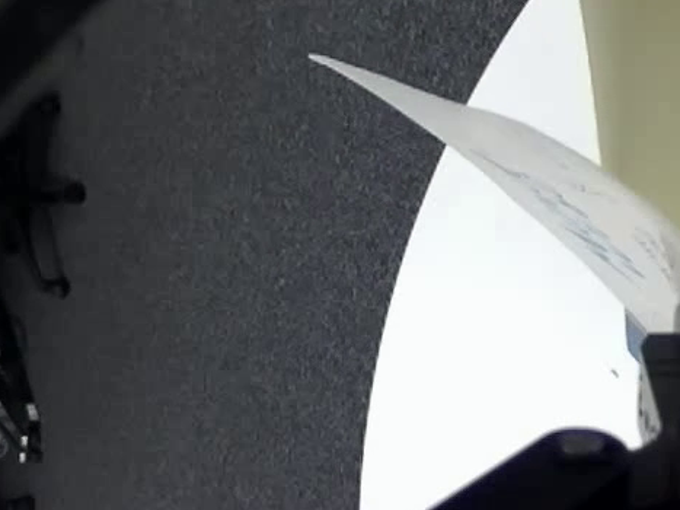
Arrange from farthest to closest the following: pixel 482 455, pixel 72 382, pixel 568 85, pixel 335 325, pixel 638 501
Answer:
pixel 72 382
pixel 335 325
pixel 482 455
pixel 568 85
pixel 638 501

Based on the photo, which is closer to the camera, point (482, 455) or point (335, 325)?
point (482, 455)

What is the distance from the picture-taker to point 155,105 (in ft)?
9.45

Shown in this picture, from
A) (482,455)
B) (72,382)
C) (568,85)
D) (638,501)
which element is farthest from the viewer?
(72,382)

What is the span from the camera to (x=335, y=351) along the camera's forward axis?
2.21m

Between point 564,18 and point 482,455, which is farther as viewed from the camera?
point 482,455

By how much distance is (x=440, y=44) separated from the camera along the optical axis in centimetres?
188.0

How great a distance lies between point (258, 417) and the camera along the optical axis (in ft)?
8.21

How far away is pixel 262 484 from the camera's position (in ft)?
8.23

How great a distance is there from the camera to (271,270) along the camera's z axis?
2.42 m

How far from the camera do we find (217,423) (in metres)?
2.67

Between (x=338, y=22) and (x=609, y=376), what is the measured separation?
1.64 metres

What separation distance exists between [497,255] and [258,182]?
1.78 m

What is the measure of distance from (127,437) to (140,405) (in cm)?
15.1

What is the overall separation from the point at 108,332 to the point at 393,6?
164.9cm

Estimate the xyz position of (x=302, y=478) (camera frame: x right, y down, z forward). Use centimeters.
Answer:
(-7.8, 51.6, 235.5)

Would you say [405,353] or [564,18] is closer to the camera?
[564,18]

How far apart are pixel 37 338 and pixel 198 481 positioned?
3.981 feet

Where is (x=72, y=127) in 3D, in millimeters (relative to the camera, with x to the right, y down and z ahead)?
(-823, -404, 3368)

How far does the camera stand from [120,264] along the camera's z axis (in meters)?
3.12

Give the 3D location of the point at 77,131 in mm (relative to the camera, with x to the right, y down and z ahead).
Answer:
(-800, -388, 3346)

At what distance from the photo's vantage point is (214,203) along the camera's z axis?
2.62 m

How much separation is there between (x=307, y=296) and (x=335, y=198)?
0.25m
